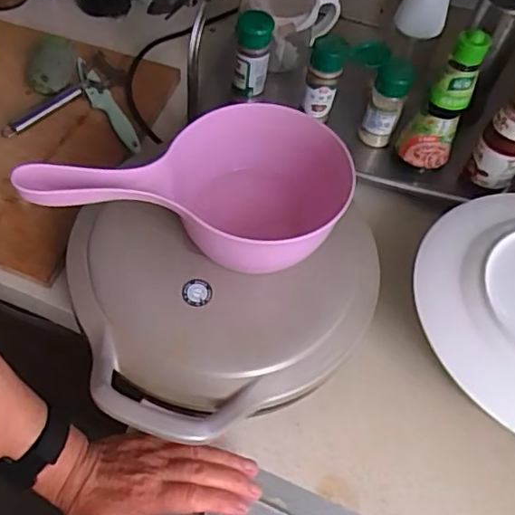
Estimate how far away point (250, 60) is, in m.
0.654
